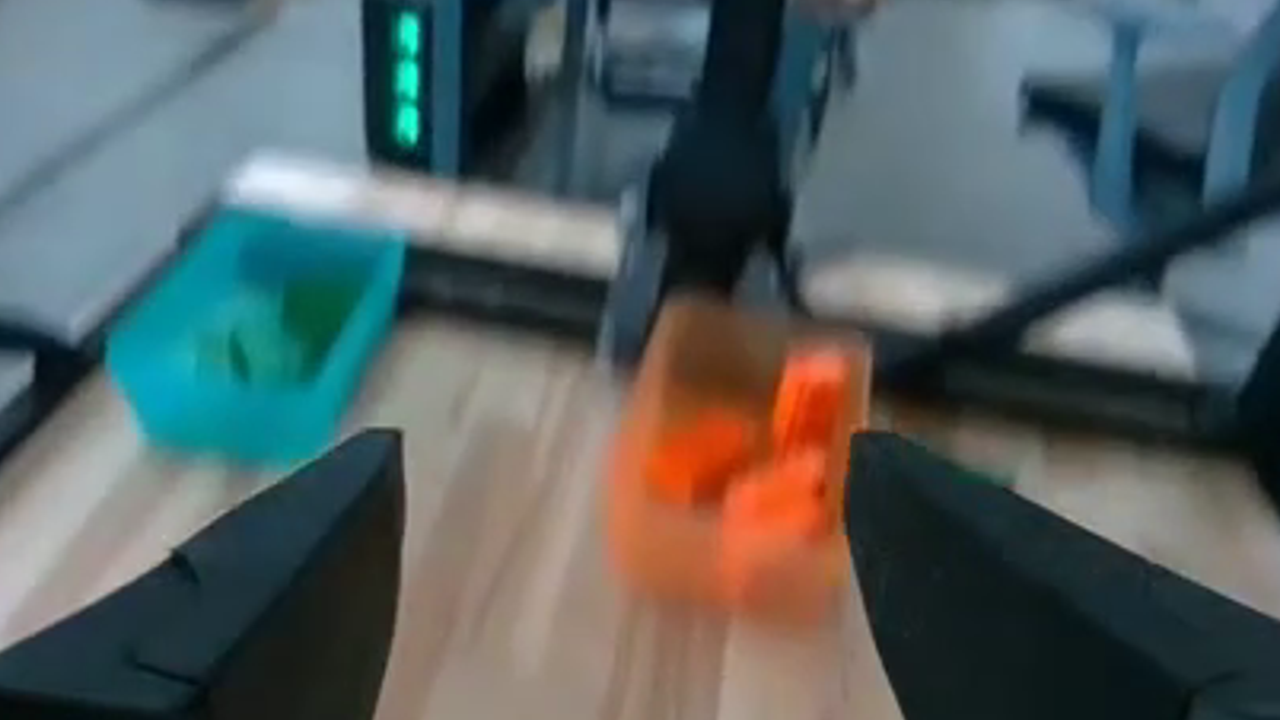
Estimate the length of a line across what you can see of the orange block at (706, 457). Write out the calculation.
Actual size ~ 4.4 cm
Edge pixels: (675, 426), (729, 480)
Size in the image = sqrt((729 - 675)**2 + (480 - 426)**2) = 76 px
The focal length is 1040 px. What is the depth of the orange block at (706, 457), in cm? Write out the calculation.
Distance = focal length * actual size / size in the image = 1040 * 4.4 / 76 = 60.2 cm
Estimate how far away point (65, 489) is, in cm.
57.0
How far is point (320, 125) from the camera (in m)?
3.077
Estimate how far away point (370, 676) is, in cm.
9.2
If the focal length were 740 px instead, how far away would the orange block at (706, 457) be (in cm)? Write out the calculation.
Distance = focal length * actual size / size in the image = 740 * 4.4 / 76 = 42.8 cm
